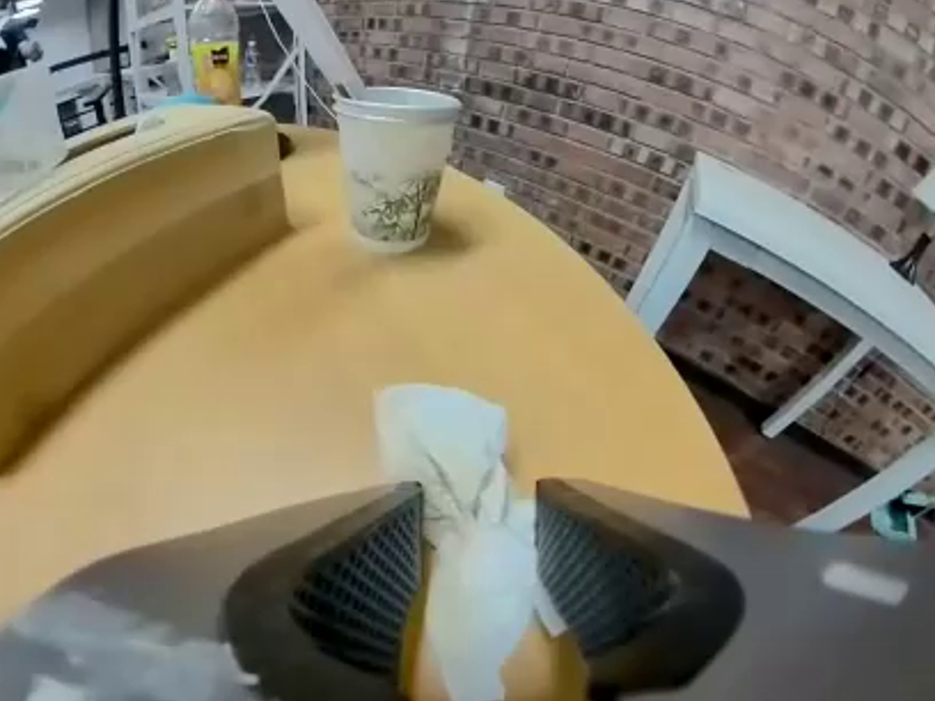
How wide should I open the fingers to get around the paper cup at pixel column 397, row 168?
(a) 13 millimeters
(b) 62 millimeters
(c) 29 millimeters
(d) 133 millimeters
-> (b)
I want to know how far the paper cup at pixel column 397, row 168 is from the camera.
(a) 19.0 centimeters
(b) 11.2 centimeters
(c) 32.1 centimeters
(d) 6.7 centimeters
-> (a)
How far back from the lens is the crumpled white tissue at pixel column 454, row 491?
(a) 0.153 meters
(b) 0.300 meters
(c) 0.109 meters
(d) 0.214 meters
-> (c)
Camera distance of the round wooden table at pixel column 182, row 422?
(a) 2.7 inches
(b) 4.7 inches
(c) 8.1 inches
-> (b)
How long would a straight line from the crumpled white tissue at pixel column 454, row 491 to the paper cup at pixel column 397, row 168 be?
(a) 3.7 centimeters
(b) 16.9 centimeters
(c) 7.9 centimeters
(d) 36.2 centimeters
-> (b)
